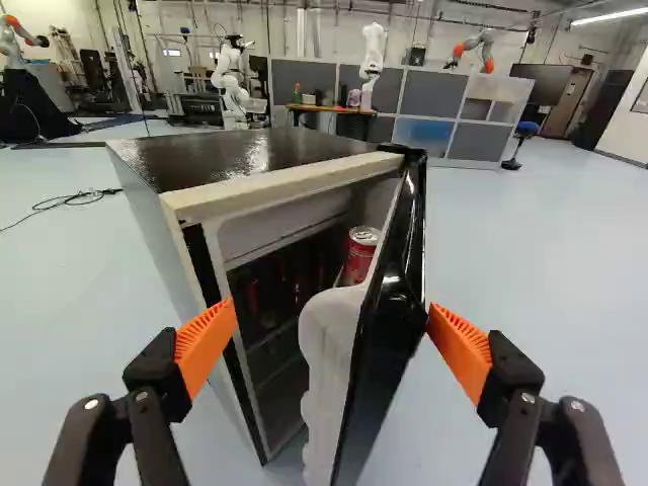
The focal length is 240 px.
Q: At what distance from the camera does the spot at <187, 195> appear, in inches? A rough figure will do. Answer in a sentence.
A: From where the picture was taken, the spot at <187, 195> is about 10 in away.
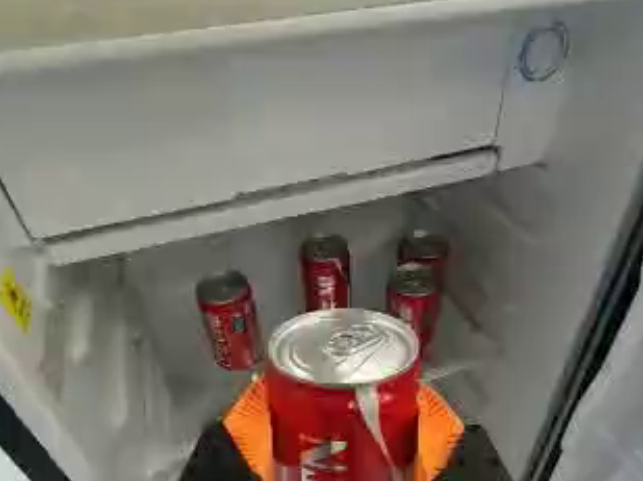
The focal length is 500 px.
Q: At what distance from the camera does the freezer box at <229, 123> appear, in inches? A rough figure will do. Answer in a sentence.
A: From where the picture was taken, the freezer box at <229, 123> is about 13 in away.
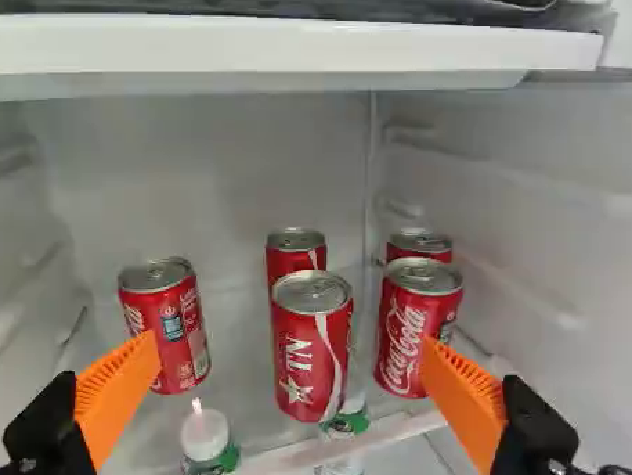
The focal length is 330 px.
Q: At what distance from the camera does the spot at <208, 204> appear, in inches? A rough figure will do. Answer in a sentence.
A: From where the picture was taken, the spot at <208, 204> is about 15 in away.
